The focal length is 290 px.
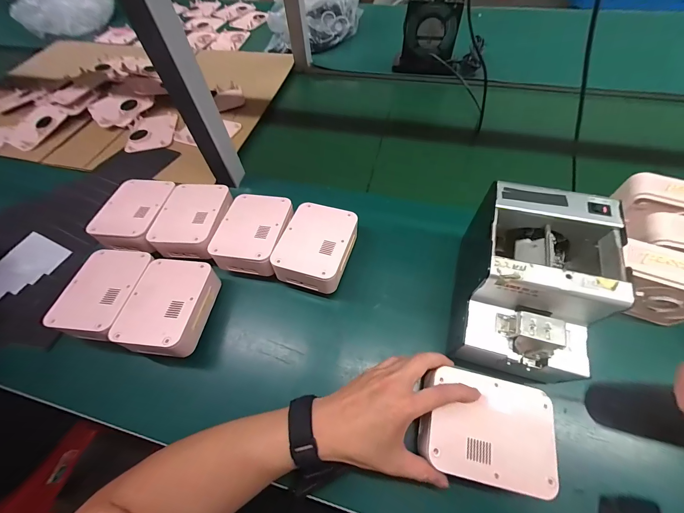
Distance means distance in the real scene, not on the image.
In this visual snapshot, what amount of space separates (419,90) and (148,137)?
0.663m

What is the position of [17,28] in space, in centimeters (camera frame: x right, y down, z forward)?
(-125.6, -88.0, 113.2)

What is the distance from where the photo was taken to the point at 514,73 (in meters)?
0.927

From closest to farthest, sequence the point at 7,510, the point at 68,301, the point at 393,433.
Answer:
the point at 393,433
the point at 68,301
the point at 7,510

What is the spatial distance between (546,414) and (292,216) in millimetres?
403

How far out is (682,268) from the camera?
319mm

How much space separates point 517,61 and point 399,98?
1.490 feet

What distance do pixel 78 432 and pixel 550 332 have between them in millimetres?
873

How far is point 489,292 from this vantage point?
14.24 inches

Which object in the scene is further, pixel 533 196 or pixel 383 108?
pixel 383 108

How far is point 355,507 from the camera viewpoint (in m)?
0.329

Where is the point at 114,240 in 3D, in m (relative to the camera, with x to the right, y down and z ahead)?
(-0.364, -0.026, 0.468)

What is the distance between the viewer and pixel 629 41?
896 millimetres

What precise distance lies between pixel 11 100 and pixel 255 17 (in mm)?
675

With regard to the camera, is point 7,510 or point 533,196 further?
point 7,510

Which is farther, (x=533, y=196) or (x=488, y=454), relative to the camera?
(x=533, y=196)

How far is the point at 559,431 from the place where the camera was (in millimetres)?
343

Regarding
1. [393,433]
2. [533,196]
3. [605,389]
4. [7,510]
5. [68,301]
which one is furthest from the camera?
[7,510]

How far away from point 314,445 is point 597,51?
134.2 centimetres

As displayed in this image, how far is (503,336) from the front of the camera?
1.051ft

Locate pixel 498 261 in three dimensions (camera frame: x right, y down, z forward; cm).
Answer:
(15.4, 0.5, 29.1)

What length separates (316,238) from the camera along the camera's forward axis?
0.427 meters

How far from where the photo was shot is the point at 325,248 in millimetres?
417
